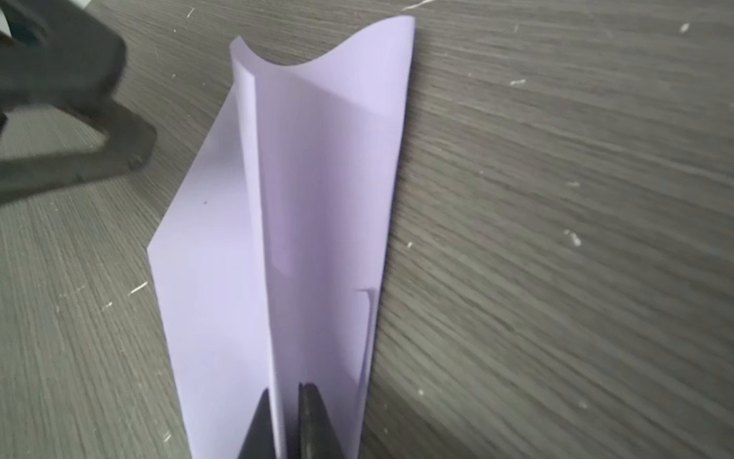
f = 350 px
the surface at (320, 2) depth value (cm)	18.3
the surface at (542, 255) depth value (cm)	10.3
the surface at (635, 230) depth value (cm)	10.0
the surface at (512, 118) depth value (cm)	12.2
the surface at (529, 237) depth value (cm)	10.5
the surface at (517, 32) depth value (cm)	13.5
